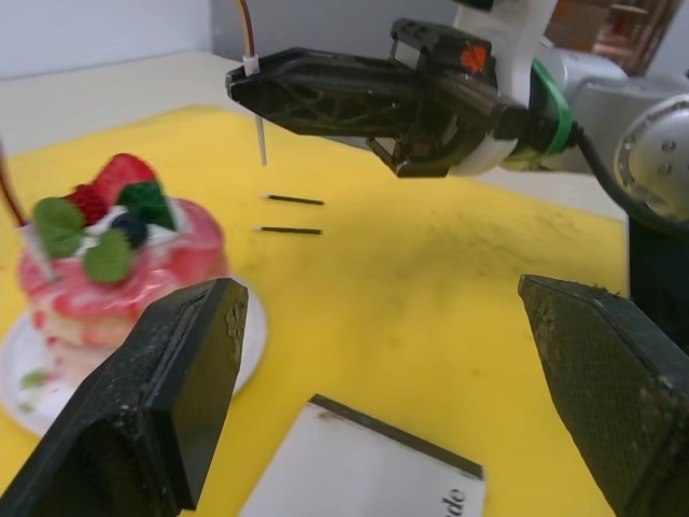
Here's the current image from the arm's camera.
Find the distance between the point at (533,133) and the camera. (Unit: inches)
7.3 inches.
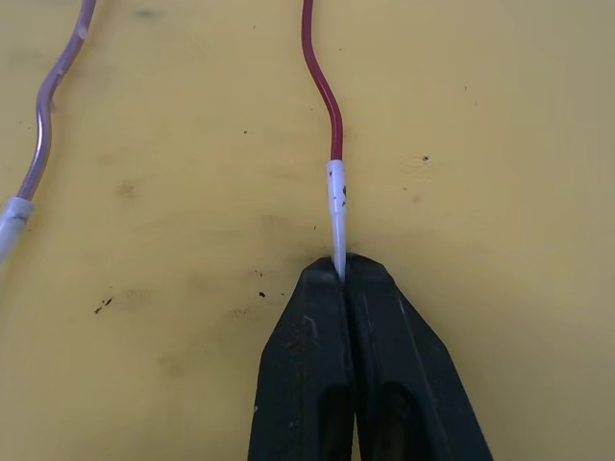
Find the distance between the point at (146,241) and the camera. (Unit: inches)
3.8 inches.
